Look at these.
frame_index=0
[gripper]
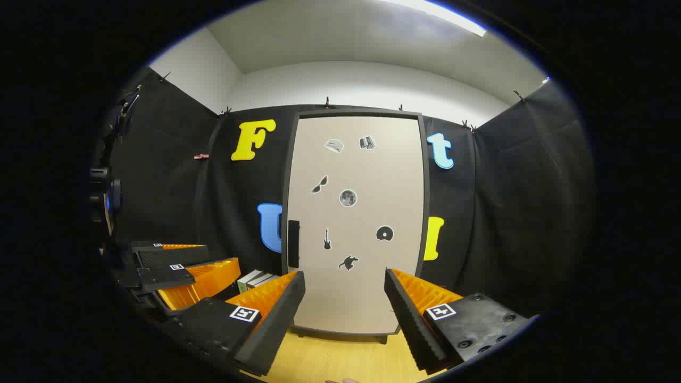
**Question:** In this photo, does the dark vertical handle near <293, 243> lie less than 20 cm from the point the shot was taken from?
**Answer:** Nope

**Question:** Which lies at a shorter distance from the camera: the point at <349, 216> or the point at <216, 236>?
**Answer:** The point at <349, 216>

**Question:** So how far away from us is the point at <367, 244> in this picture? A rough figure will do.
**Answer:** 41 cm

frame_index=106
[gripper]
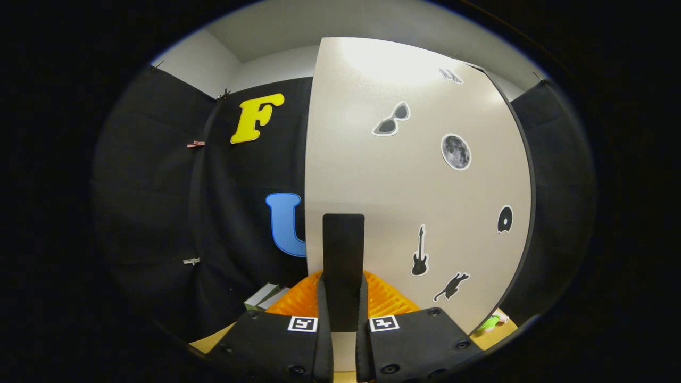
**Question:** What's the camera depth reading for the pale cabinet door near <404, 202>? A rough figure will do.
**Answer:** 16 cm

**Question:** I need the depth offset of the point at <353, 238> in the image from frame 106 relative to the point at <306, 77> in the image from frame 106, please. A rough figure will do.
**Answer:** -58 cm

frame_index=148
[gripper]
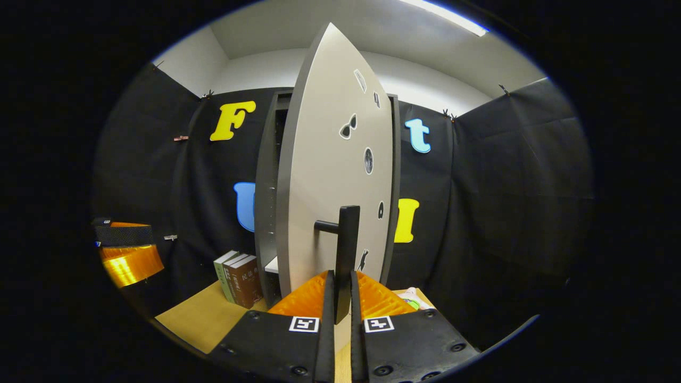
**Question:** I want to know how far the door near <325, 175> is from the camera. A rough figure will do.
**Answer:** 16 cm

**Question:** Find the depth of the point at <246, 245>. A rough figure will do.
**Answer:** 74 cm

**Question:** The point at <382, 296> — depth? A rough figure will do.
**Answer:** 9 cm

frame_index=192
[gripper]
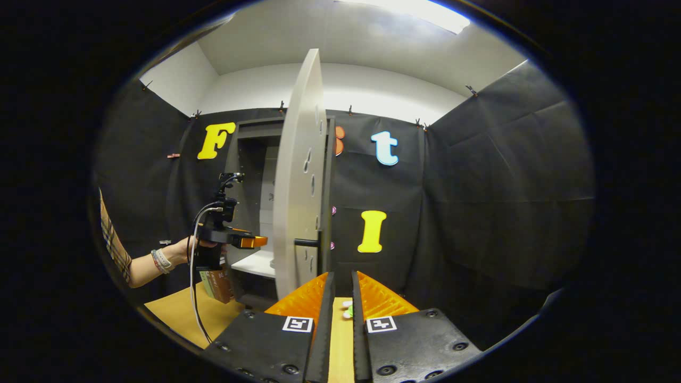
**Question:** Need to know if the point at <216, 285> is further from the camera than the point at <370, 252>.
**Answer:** Nope

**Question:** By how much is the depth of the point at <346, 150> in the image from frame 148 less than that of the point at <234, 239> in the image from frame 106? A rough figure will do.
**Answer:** 42 cm

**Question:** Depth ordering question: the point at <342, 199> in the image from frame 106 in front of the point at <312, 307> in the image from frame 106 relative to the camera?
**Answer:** Nope

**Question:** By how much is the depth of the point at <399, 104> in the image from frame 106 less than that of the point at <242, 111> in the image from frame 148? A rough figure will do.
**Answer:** 58 cm

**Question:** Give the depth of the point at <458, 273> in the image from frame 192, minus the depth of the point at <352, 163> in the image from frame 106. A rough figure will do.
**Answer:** 46 cm

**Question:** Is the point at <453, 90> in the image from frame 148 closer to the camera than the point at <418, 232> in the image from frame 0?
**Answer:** Nope

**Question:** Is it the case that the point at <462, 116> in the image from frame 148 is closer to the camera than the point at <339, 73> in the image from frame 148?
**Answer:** Nope

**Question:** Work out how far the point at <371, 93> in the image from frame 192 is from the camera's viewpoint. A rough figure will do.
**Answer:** 116 cm

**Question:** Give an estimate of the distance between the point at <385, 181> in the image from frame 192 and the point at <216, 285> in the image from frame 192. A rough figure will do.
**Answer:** 116 cm

